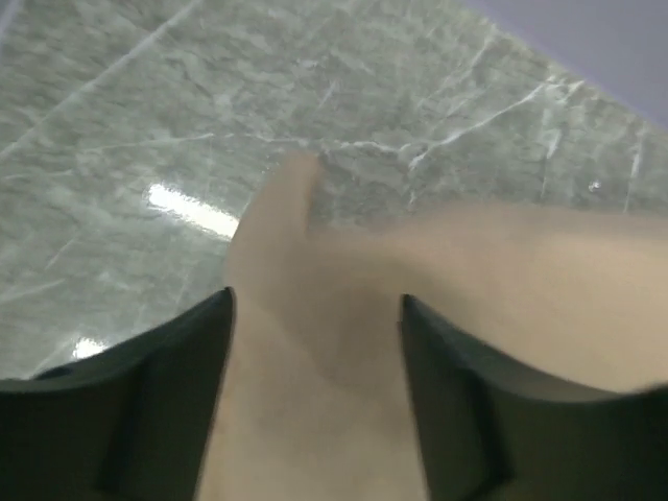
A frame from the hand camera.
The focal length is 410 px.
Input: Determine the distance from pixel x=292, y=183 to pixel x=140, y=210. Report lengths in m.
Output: About 0.120 m.
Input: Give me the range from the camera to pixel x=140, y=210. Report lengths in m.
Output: Depth: 0.311 m.
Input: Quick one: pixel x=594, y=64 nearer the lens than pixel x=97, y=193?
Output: No.
